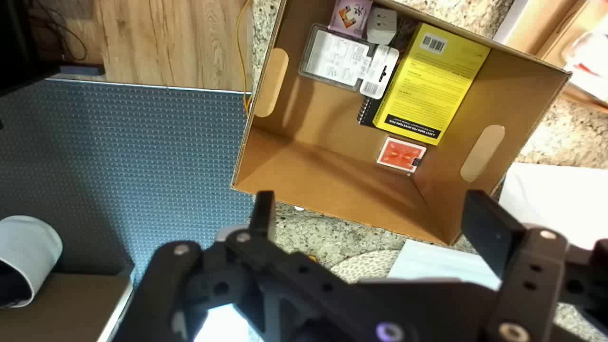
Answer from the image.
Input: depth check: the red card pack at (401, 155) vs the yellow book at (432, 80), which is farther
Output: red card pack
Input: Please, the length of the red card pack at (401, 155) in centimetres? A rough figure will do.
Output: 9
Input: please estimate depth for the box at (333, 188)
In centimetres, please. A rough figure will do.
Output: 63
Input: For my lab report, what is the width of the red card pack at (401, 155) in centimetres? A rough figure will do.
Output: 6
